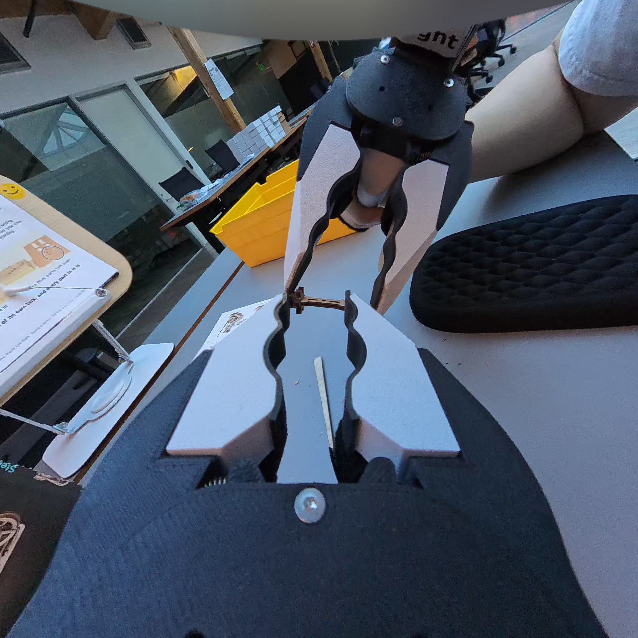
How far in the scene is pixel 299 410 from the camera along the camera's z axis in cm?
24.5

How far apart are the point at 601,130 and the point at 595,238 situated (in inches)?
8.63

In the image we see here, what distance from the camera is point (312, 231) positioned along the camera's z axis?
149 mm

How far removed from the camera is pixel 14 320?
0.328 metres

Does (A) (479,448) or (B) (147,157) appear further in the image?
(B) (147,157)

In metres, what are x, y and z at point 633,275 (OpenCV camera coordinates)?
(0.194, -0.027, 0.165)

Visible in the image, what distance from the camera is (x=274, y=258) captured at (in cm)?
52.4

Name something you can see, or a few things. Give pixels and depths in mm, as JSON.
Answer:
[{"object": "table", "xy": [517, 397], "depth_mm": 168}]

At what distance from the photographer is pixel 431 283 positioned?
24.6cm

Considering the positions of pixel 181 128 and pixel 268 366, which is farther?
pixel 181 128

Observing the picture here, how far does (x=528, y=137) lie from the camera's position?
0.281m

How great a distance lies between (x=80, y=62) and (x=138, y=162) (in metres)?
1.212

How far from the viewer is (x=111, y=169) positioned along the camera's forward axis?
12.542 ft

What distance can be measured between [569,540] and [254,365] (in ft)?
0.530

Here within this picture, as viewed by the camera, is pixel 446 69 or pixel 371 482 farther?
pixel 446 69

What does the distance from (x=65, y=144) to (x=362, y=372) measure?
17.061ft

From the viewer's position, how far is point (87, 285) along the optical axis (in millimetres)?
381

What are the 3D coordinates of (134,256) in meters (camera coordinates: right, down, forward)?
(-2.973, -1.007, 4.304)
